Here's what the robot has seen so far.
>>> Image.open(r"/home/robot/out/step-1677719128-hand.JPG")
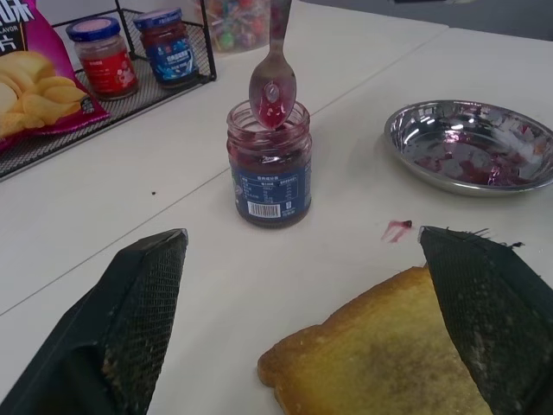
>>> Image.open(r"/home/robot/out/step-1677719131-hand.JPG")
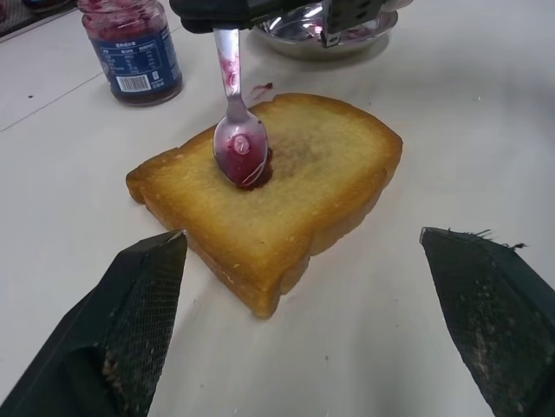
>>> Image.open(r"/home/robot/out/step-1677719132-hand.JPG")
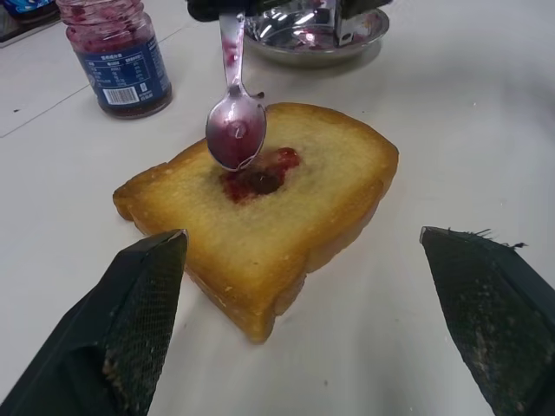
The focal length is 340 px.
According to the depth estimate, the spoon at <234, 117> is 6.3 inches from the camera.
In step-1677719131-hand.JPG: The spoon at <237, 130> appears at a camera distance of 6.4 inches.
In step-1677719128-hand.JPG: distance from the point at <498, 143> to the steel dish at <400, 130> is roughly 3.4 inches
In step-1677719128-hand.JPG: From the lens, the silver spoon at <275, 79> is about 7.1 inches away.
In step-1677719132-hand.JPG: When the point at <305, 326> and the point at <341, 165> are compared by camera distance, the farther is the point at <341, 165>.
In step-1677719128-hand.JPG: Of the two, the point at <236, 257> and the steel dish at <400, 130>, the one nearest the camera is the point at <236, 257>.
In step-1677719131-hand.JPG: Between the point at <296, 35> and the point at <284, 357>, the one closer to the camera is the point at <284, 357>.
